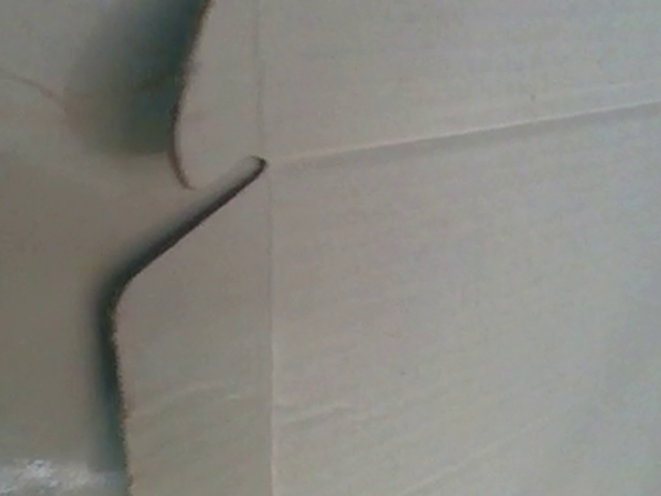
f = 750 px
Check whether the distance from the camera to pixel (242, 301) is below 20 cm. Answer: yep
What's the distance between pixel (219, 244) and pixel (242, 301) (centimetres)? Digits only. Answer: 1.0
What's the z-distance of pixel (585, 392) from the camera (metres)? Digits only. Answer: 0.196
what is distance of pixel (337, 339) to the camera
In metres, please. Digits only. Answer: 0.119
